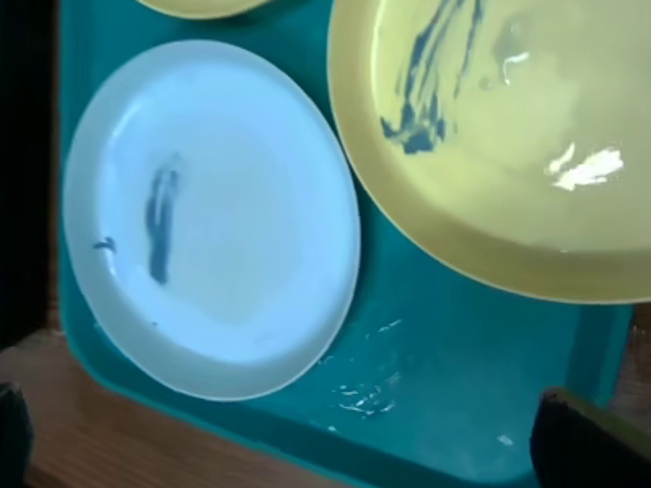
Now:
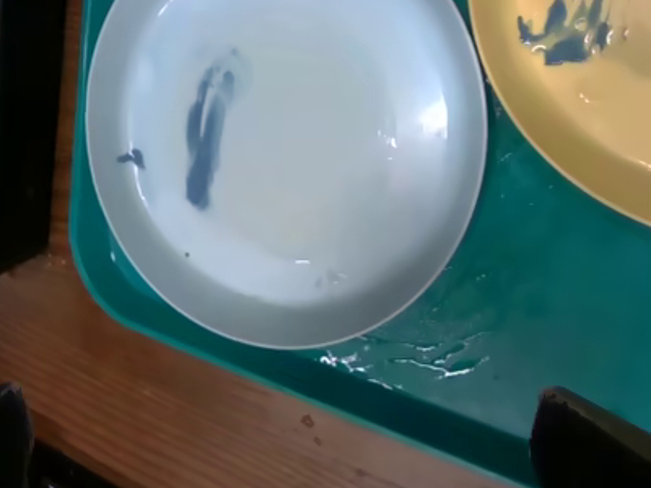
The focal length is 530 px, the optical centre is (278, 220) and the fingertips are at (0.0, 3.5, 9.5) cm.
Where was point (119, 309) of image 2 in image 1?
[104, 374]
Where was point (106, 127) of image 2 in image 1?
[82, 220]
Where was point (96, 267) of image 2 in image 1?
[83, 338]
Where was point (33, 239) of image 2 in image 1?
[32, 316]
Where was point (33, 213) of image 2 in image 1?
[31, 294]
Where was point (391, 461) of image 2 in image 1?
out of view
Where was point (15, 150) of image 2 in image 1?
[10, 244]
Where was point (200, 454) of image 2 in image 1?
out of view
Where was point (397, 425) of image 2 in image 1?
[333, 464]
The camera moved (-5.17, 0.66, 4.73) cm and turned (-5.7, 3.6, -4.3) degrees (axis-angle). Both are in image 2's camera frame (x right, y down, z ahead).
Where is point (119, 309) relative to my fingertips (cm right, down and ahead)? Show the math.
Match in image 1: (104, 374)
Lens distortion: small
With the camera's turn undone = (104, 374) rotated by (5.7, -3.6, 4.3) degrees = (61, 307)
Disparity in x = 61 - 119 = -58 px
Pixels from centre = 61 - 278 = -217 px
Depth = (focal length · move right - pixels from centre · move ahead) / disparity = (530 · (-5.17) - (-217) · 4.73) / (-58) = (-2740.1 - (-1026.41)) / (-58) = -1713.69 / (-58) = 29.5 cm
Right of the camera = (x - centre x) · depth / focal length = (119 - 278) · 29.5 / 530 = -8.8 cm
Down from the camera = (y - centre y) · depth / focal length = (309 - 220) · 29.5 / 530 = 5.0 cm
Offset = (right, down, depth) - fingertips = (-8.8, 5.0, 29.5) - (0.0, 3.5, 9.5) = (-8.8, 1.5, 20.0) cm
Between the fingers? no
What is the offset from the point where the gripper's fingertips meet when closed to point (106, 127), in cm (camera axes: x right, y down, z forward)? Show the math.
Match in image 1: (82, 220)
Lens distortion: small
With the camera's turn undone = (82, 220) rotated by (5.7, -3.6, 4.3) degrees = (44, 150)
Disparity in x = 44 - 106 = -62 px
Pixels from centre = 44 - 278 = -234 px
Depth = (focal length · move right - pixels from centre · move ahead) / disparity = (530 · (-5.17) - (-234) · 4.73) / (-62) = (-2740.1 - (-1106.82)) / (-62) = -1633.28 / (-62) = 26.3 cm
Right of the camera = (x - centre x) · depth / focal length = (106 - 278) · 26.3 / 530 = -8.5 cm
Down from the camera = (y - centre y) · depth / focal length = (127 - 220) · 26.3 / 530 = -4.6 cm
Offset = (right, down, depth) - fingertips = (-8.5, -4.6, 26.3) - (0.0, 3.5, 9.5) = (-8.5, -8.1, 16.8) cm
Between the fingers? no
